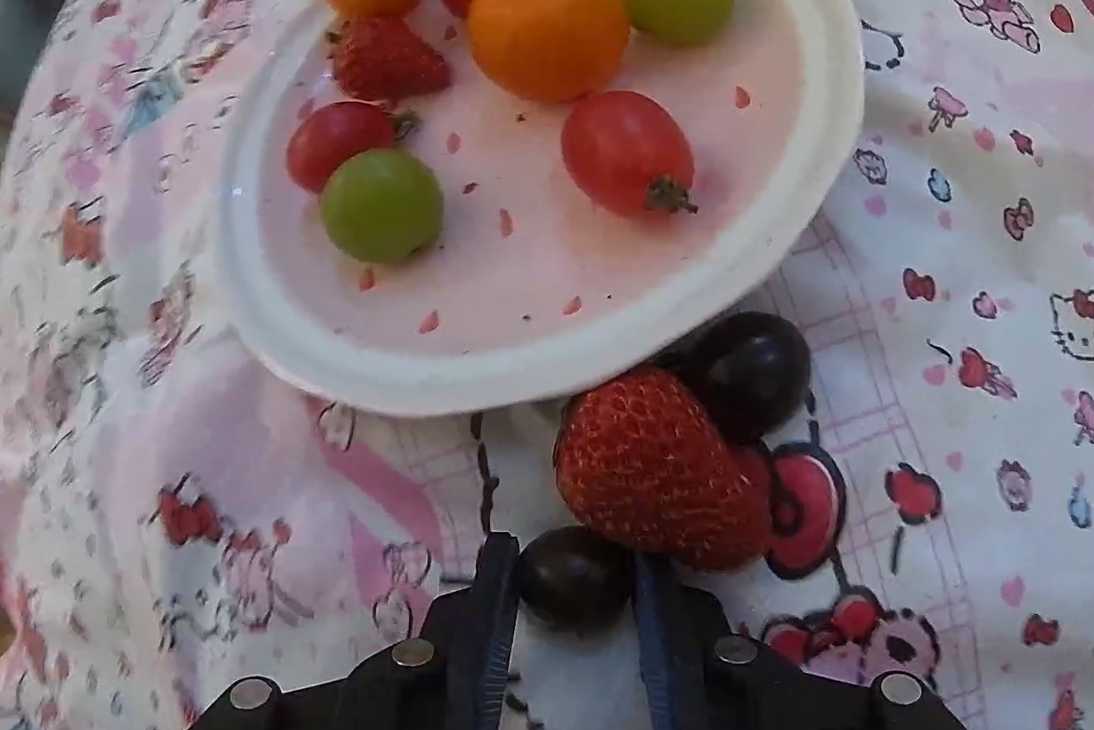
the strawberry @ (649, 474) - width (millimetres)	29
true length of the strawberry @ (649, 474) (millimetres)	42
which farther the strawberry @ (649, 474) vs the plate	plate
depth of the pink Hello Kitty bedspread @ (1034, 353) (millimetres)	92
